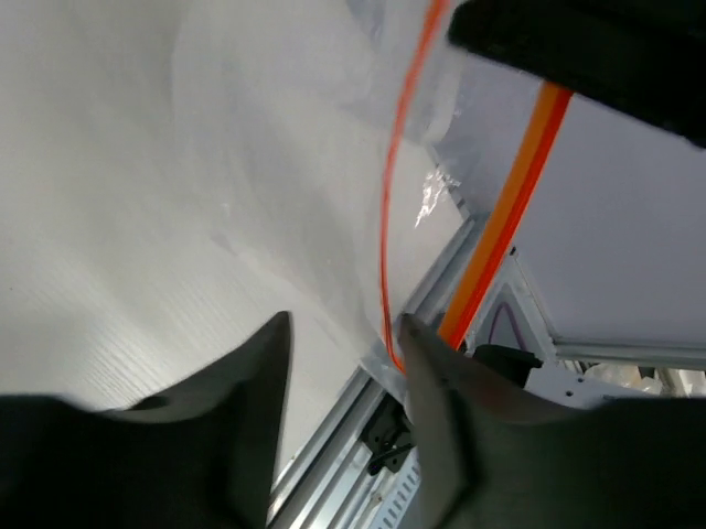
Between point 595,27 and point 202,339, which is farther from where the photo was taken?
point 202,339

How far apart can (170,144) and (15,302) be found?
160mm

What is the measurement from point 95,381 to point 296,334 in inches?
6.80

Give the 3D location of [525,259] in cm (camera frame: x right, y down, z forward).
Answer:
(28.0, -1.5, 70.2)

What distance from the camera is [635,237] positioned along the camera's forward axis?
566 millimetres

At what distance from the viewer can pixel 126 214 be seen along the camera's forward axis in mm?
326

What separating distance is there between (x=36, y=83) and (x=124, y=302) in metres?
0.163

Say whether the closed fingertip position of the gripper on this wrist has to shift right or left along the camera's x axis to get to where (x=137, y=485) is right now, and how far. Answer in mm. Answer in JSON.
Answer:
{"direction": "left", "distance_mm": 24}

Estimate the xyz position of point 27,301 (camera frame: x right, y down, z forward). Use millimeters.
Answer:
(-217, 22, 281)

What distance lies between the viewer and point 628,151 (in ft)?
1.660

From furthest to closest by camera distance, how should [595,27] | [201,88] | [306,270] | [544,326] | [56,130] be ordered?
[544,326]
[306,270]
[201,88]
[56,130]
[595,27]

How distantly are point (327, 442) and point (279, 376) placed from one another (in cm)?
34.2

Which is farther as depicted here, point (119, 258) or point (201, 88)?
point (201, 88)

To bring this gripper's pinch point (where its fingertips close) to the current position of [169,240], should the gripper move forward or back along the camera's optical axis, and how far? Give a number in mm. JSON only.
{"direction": "forward", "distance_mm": 196}

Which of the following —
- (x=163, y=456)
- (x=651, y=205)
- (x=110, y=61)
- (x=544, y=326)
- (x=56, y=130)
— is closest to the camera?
(x=163, y=456)

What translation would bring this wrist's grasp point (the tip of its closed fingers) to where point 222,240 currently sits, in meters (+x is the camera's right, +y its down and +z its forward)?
(-0.114, -0.043, 0.226)

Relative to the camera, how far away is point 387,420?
0.480 meters

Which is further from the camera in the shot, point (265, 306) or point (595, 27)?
point (265, 306)

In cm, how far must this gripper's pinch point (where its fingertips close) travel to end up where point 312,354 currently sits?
29.1

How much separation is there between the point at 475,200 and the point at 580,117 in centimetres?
17.5

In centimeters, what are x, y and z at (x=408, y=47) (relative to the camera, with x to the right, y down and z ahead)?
(6.9, -28.1, 54.5)

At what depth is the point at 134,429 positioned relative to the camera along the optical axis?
0.042 meters

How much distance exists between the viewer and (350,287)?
0.468m

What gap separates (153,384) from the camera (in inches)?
12.95

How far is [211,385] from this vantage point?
84 mm

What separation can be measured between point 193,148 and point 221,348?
17.3cm

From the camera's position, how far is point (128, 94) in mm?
333
